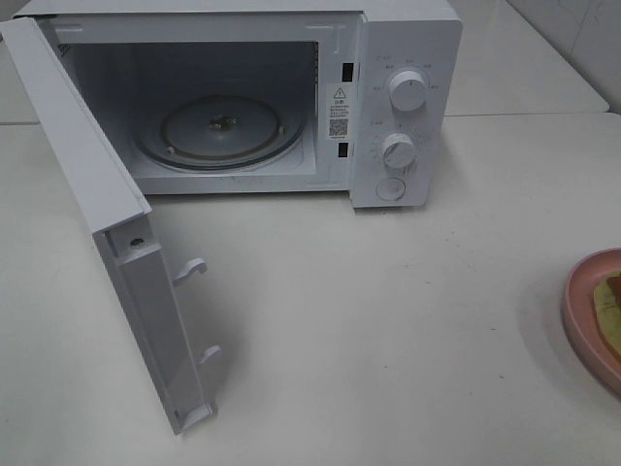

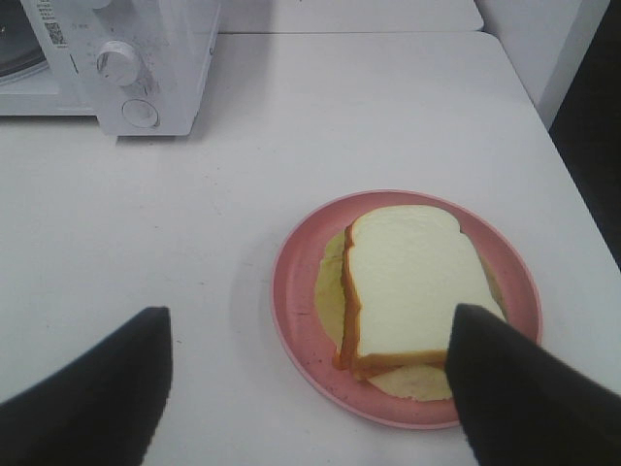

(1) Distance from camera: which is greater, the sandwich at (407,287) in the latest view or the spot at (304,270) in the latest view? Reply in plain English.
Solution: Measured from the camera, the farther of the sandwich at (407,287) in the latest view and the spot at (304,270) in the latest view is the spot at (304,270) in the latest view.
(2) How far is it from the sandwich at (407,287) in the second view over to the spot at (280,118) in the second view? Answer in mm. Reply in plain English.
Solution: Measured point to point, the sandwich at (407,287) in the second view and the spot at (280,118) in the second view are 296 millimetres apart.
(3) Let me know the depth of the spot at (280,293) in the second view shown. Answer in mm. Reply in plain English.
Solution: The estimated depth of the spot at (280,293) in the second view shown from the camera is 394 millimetres.
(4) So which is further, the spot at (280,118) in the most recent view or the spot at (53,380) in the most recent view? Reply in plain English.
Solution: In terms of distance to the camera, between the spot at (280,118) in the most recent view and the spot at (53,380) in the most recent view the larger belongs to the spot at (280,118) in the most recent view.
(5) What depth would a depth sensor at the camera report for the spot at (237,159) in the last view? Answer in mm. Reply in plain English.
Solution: The depth of the spot at (237,159) in the last view is 526 millimetres.
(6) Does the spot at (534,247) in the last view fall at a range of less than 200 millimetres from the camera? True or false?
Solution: false
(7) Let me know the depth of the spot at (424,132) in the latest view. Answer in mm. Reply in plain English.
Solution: The estimated depth of the spot at (424,132) in the latest view from the camera is 555 millimetres.
